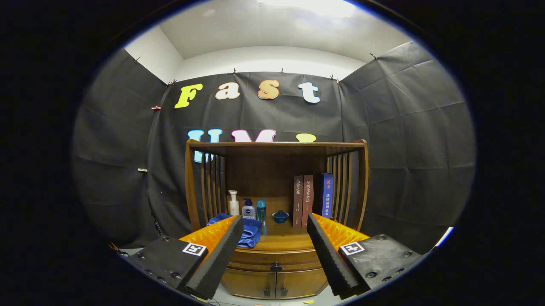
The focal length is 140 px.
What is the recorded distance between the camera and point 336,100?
3.933ft

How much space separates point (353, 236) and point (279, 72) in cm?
165.7

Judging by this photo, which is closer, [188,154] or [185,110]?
[188,154]

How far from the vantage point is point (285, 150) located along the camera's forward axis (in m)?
0.481

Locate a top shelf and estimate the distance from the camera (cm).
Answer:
(276, 145), 37.1 cm

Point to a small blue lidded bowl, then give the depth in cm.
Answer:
(280,216), 56.6 cm

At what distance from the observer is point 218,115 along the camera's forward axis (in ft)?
3.557

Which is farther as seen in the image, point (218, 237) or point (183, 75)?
point (183, 75)

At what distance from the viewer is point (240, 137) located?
1058 mm

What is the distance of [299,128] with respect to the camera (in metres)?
1.103

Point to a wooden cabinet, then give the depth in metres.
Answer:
[276,250], 0.343 metres

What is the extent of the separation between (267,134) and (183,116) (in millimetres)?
838

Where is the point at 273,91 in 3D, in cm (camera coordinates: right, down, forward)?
(-2.3, -72.4, 116.7)

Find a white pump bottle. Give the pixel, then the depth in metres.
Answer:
(233, 203), 0.562 metres

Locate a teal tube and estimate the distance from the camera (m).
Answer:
(261,210), 0.561 m

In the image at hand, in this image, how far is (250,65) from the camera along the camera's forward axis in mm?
1290

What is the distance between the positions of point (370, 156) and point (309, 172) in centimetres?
58.3

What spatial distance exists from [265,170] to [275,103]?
0.755 meters

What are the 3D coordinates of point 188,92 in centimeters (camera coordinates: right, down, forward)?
(-91.8, -80.8, 109.0)

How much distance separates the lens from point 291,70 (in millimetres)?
1308

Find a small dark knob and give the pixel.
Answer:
(276, 267)

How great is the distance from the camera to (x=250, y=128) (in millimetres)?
1078

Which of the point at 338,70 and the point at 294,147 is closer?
the point at 294,147
